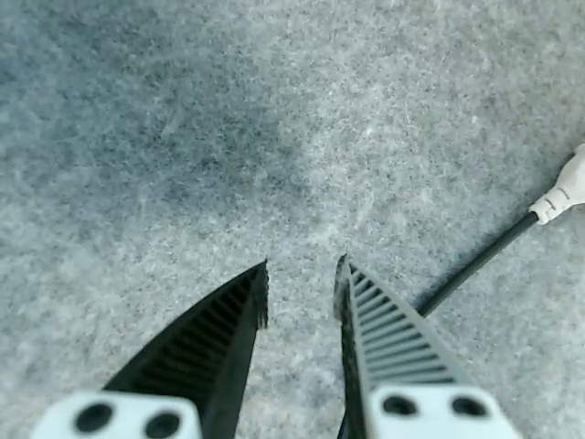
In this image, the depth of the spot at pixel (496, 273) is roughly 18.3 centimeters.
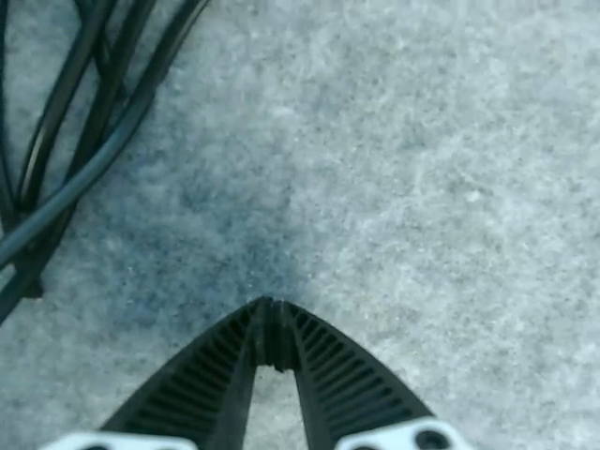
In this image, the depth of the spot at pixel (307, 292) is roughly 13.1 centimeters.
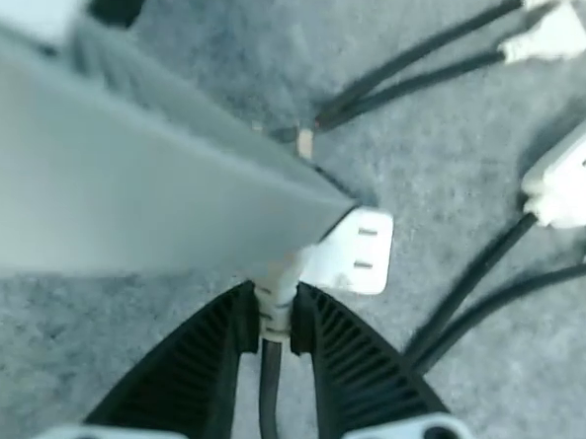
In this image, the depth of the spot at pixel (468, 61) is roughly 19.9 centimeters.
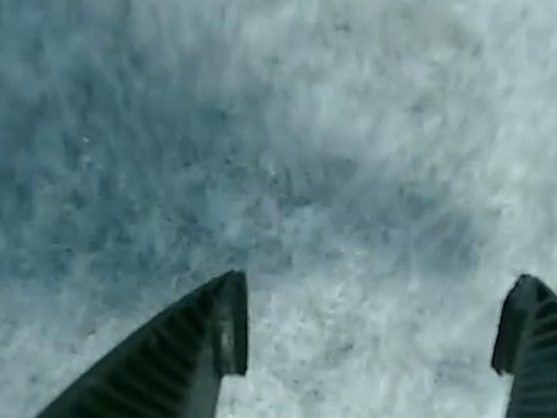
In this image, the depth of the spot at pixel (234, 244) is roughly 13.3 centimeters.
